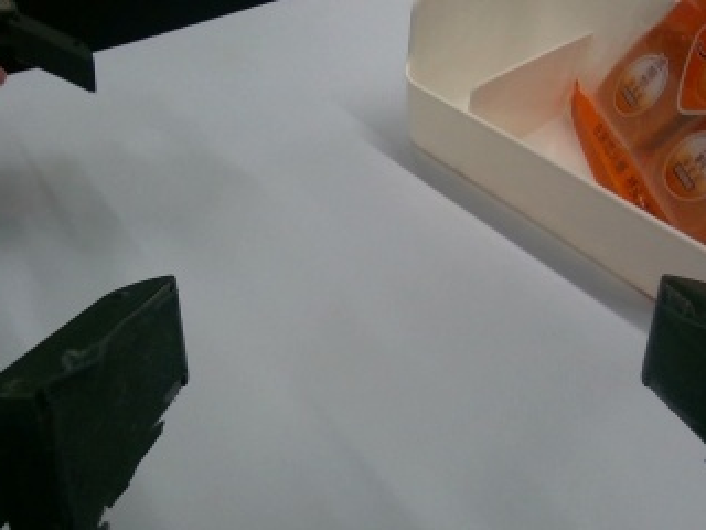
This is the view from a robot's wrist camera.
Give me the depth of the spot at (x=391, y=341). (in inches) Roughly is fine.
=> about 10 in
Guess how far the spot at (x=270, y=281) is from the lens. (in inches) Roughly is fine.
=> about 11 in
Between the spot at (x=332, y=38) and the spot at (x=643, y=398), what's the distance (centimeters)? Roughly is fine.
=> about 39 cm
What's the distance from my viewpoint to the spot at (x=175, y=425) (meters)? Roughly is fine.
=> about 0.22 m
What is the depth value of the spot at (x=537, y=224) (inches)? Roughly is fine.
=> about 11 in
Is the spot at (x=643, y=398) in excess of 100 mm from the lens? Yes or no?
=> yes
